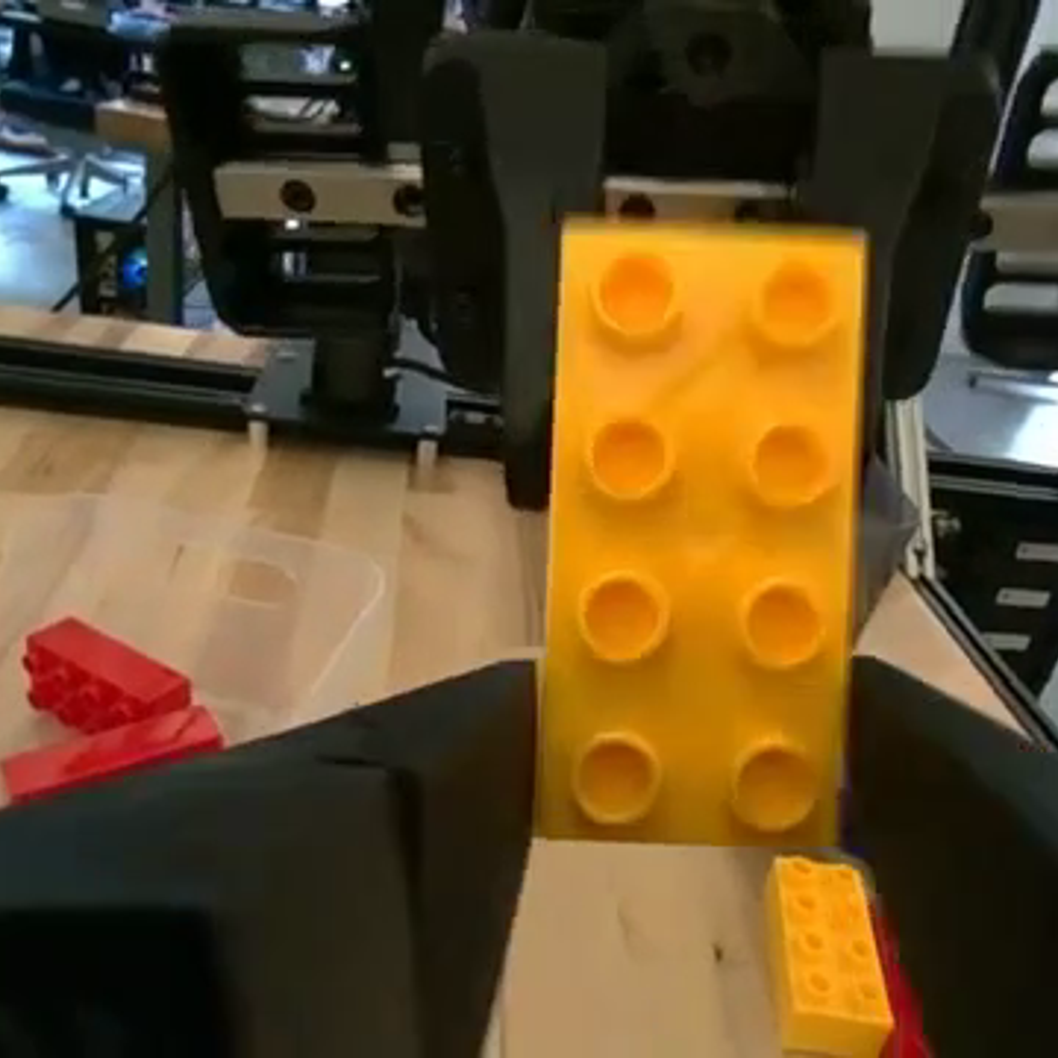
(1) If the gripper were lined up over the red block at (x=107, y=686) but meant to reach the yellow-orange block at (x=706, y=357), which way should it shift in the image, right or left?
Solution: Right.
(2) If the gripper traveled in a straight line from the camera to each object, which trip would be longer, the red block at (x=107, y=686) or the yellow-orange block at (x=706, y=357)?
Solution: The red block.
(3) For a time-of-flight sensor at the lens, would the red block at (x=107, y=686) or the yellow-orange block at (x=706, y=357) return its echo earlier? Answer the yellow-orange block at (x=706, y=357) or the red block at (x=107, y=686).
Solution: The yellow-orange block.
(4) After rotating the picture half a turn, is the red block at (x=107, y=686) on the right or left of the yellow-orange block at (x=706, y=357)?
Solution: Right.
